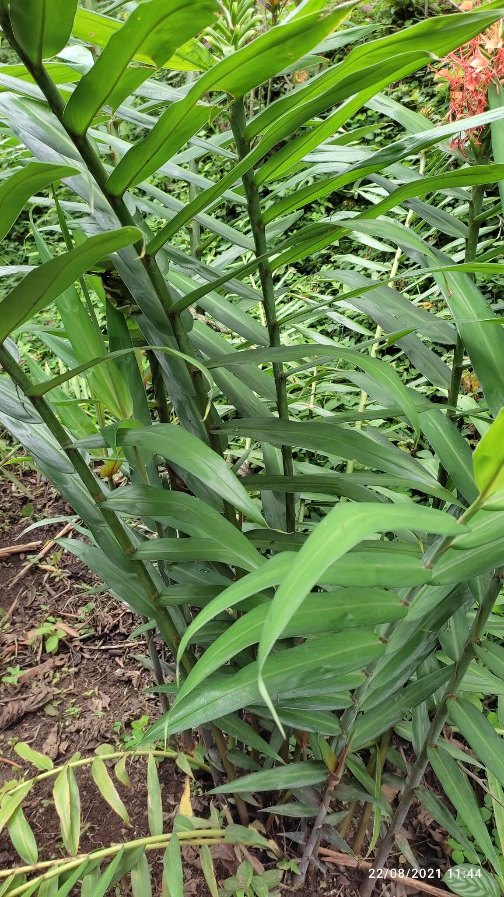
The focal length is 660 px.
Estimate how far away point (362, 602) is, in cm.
95.9
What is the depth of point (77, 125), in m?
0.866
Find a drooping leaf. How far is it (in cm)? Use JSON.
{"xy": [333, 549], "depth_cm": 64.5}
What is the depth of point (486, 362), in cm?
110.7
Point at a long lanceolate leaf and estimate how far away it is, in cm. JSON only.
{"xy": [221, 79], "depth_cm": 86.3}
